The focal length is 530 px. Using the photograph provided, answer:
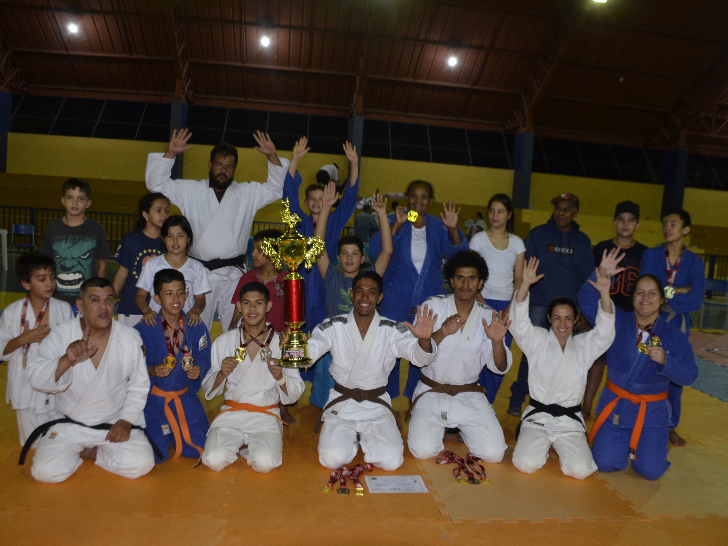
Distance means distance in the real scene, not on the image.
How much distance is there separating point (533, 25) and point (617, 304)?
12.3 metres

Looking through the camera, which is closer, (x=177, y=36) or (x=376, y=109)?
(x=177, y=36)

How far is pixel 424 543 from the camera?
101 inches

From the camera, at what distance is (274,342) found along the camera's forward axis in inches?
143

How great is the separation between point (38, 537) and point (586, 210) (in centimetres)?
1781

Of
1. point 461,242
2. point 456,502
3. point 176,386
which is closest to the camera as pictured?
point 456,502

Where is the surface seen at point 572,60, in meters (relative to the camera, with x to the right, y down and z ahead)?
(5.94, -6.06, 15.06)

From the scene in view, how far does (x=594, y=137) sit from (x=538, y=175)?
263cm

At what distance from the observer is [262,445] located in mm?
3294

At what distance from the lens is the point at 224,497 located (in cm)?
291

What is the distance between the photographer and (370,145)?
16.8 metres

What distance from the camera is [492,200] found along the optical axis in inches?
178

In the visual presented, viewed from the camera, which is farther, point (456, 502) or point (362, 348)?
point (362, 348)

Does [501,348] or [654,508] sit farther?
[501,348]

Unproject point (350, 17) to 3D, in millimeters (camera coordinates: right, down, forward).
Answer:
(-351, -6786, 14056)

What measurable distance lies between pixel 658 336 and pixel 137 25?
1530cm

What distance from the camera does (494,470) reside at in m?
3.45

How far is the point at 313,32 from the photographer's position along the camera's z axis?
14395 mm

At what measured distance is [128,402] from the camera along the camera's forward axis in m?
3.28

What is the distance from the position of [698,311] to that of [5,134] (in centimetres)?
1905

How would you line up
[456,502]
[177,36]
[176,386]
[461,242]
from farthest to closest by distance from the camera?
1. [177,36]
2. [461,242]
3. [176,386]
4. [456,502]

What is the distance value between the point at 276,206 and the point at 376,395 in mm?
13139

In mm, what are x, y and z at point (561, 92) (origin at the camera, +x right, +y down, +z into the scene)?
(6053, -5528, 16220)
